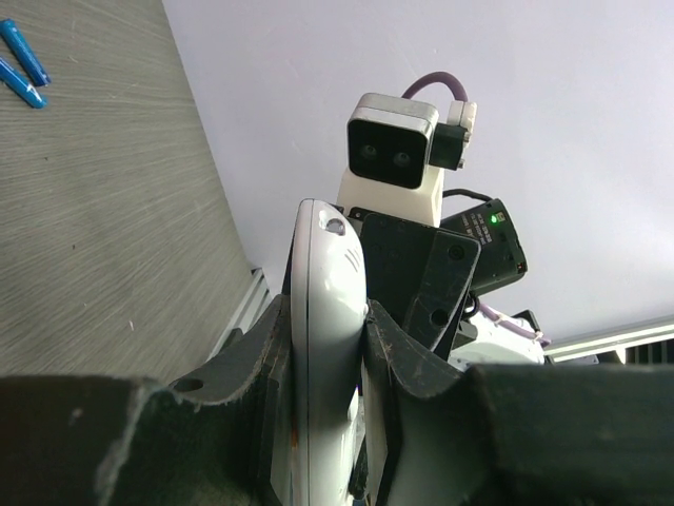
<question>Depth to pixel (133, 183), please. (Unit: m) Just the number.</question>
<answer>0.399</answer>
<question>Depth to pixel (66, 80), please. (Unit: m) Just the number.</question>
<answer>0.333</answer>
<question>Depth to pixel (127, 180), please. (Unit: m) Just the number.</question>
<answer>0.390</answer>
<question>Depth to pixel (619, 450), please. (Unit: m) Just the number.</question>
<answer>0.030</answer>
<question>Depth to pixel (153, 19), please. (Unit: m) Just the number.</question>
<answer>0.536</answer>
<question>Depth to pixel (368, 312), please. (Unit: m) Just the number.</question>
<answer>0.126</answer>
